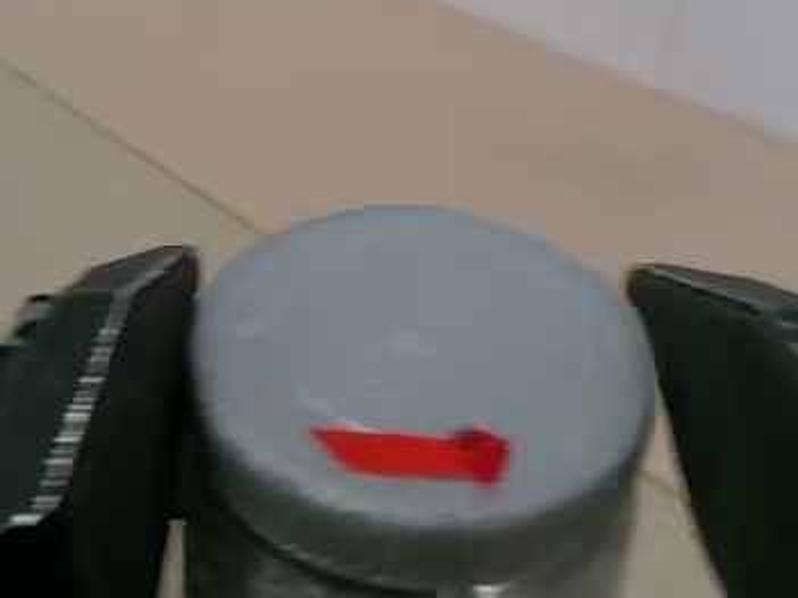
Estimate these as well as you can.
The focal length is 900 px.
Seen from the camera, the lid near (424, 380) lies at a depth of 8 centimeters.
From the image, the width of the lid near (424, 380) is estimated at 4 centimeters.
